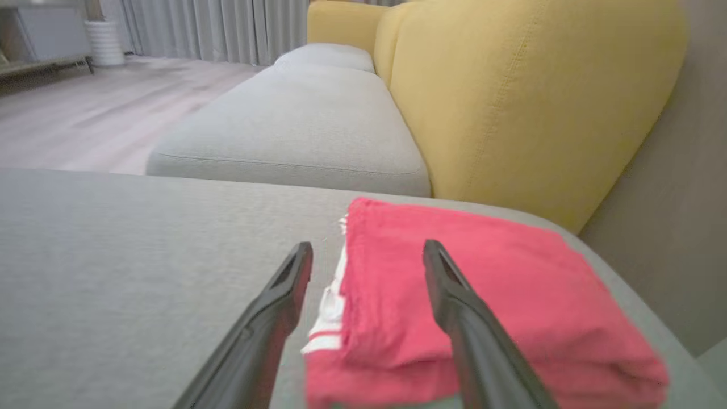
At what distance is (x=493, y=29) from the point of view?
1.375 ft

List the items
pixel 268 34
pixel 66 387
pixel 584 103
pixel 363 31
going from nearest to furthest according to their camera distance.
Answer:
pixel 66 387
pixel 584 103
pixel 363 31
pixel 268 34

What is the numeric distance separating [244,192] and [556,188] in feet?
1.68

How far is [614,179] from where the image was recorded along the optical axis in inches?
19.03

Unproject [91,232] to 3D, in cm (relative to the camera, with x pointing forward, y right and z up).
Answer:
(24.2, -24.5, -0.5)

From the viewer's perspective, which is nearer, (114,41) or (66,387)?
(66,387)

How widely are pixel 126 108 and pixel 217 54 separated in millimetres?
1903

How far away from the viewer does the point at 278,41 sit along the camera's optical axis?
299.8 centimetres

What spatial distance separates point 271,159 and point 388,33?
1.36m

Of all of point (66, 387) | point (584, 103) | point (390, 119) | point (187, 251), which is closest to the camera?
point (66, 387)

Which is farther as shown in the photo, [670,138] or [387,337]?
[670,138]

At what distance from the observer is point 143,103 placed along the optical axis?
168.8 cm

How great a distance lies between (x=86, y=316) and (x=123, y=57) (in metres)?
3.48

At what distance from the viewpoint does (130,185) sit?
32.0cm

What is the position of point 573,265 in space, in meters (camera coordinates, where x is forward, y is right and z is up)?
(0.230, 0.175, -0.032)

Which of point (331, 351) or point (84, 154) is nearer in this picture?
point (331, 351)

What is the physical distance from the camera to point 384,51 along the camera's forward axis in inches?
60.69

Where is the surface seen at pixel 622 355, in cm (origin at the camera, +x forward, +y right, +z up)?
(15.0, 14.5, -7.2)

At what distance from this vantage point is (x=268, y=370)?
6.9cm

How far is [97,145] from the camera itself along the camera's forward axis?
3.923ft

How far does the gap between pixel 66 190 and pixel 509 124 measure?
58.6cm

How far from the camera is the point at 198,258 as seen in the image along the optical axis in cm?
23.1

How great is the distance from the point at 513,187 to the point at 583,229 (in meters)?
0.21
